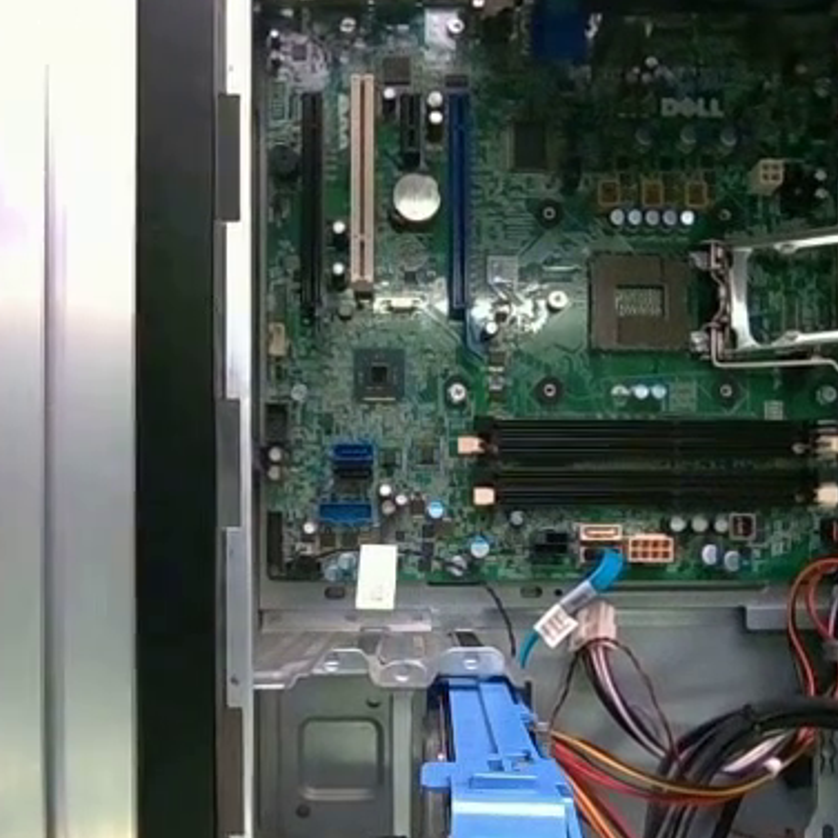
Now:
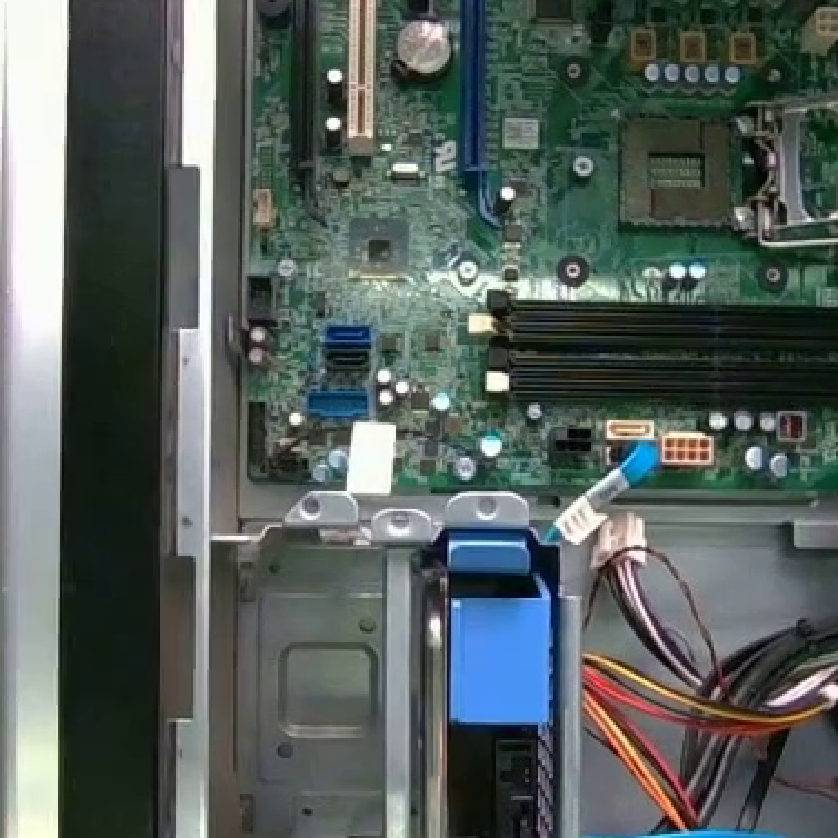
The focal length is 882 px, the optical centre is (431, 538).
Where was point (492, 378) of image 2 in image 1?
[479, 493]
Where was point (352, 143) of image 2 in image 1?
[355, 285]
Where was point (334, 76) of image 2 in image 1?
[338, 227]
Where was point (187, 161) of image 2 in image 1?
[230, 391]
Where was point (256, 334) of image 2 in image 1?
[274, 453]
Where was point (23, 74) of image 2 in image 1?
[62, 216]
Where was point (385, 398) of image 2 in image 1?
[387, 509]
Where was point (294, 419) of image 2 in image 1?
[308, 527]
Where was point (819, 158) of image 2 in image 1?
[765, 288]
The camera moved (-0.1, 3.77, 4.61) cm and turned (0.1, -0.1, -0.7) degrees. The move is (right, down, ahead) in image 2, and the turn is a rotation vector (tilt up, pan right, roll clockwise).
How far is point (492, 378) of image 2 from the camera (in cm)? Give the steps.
Match in image 1: (479, 493)
Lens distortion: small
Without the rotation = (479, 493) rotated by (-0.1, 0.1, 0.7) degrees = (481, 495)
Shift in y = 495 - 378 = 117 px
Pixels from centre = 495 - 538 = -43 px
Depth = (focal length * move down - pixels from centre * move ahead) / shift = (882 * 3.77 - (-43) * 4.61) / 117 = (3325.14 - (-198.23)) / 117 = 3523.37 / 117 = 30.1 cm
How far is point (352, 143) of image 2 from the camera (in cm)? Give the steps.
Match in image 1: (355, 285)
Lens distortion: small
Without the rotation = (355, 285) rotated by (-0.1, 0.1, 0.7) degrees = (360, 286)
Shift in y = 286 - 143 = 143 px
Pixels from centre = 286 - 538 = -252 px
Depth = (focal length * move down - pixels from centre * move ahead) / shift = (882 * 3.77 - (-252) * 4.61) / 143 = (3325.14 - (-1161.72)) / 143 = 4486.86 / 143 = 31.4 cm
